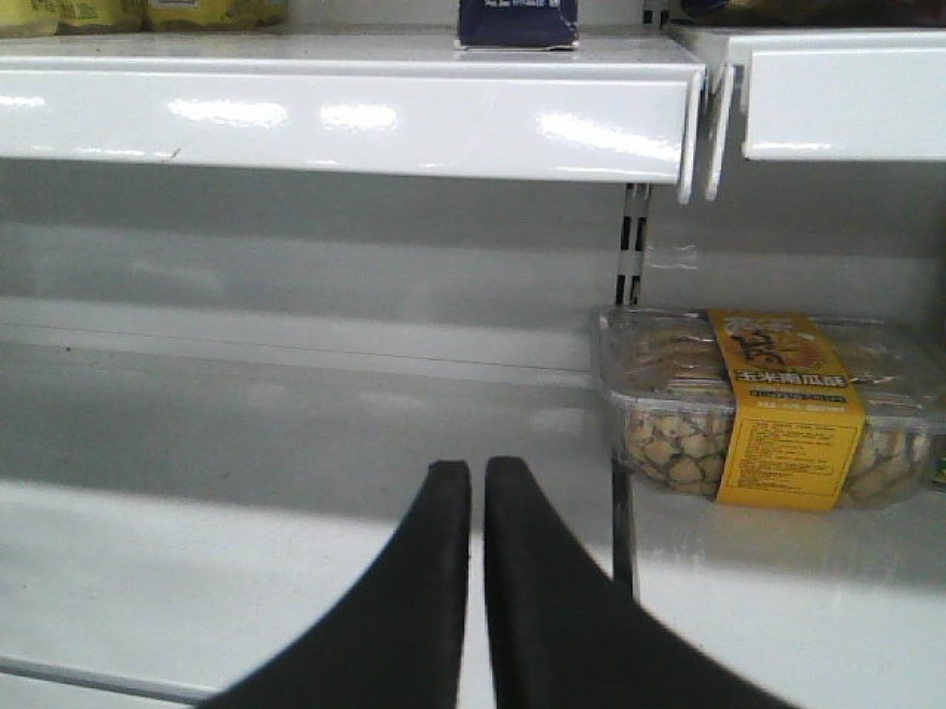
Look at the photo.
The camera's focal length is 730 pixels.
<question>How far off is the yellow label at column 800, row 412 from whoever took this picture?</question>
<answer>0.435 meters</answer>
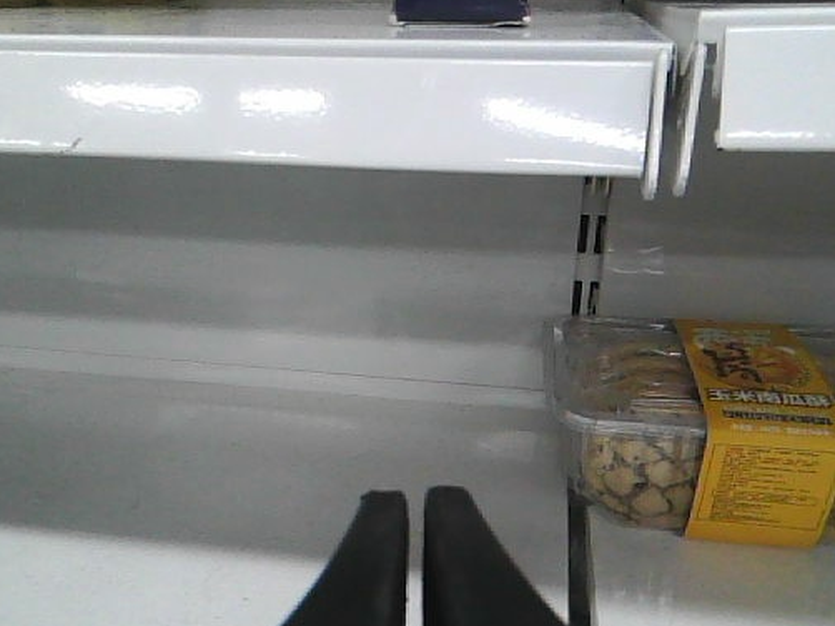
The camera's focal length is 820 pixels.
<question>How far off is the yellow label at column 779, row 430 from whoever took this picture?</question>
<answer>0.437 meters</answer>
